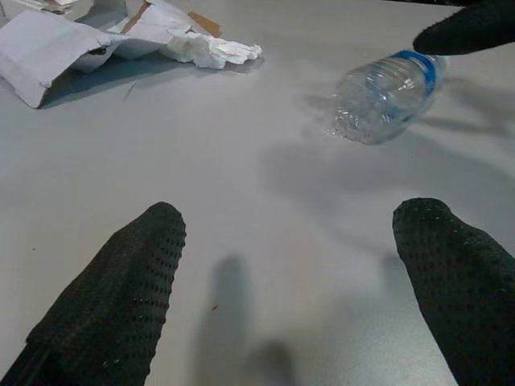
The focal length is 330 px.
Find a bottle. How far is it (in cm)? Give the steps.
Position in the image: (383, 94)
Edge pixels: (335, 119), (441, 77)
Size in pixels = sqrt((441 - 335)^2 + (119 - 77)^2) = 114 px
Actual size: about 8.5 cm
Depth = focal length * actual size / size in pixels = 330 * 8.5 / 114 = 24.6 cm
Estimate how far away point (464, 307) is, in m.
0.068
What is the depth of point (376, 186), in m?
0.205
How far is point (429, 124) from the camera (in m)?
0.268
